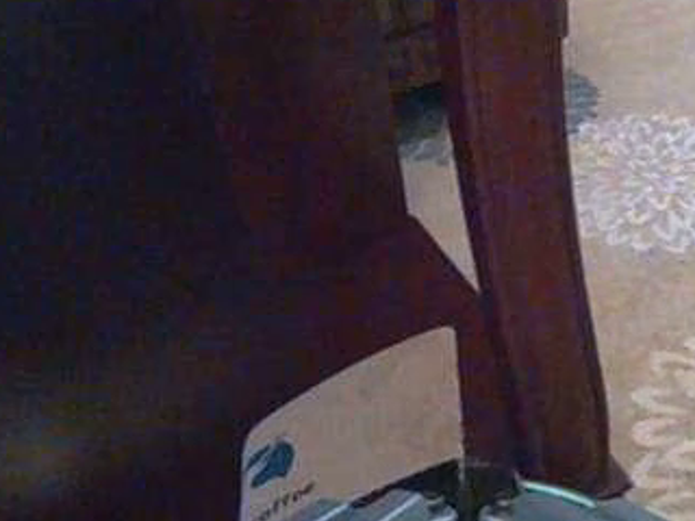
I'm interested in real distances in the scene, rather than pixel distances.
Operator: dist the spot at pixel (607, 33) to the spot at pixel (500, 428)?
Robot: 948 mm
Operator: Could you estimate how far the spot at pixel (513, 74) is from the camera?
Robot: 485 mm
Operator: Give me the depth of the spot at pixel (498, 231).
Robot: 527 mm
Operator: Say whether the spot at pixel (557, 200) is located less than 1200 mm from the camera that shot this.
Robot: yep
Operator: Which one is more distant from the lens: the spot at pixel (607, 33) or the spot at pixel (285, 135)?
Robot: the spot at pixel (607, 33)
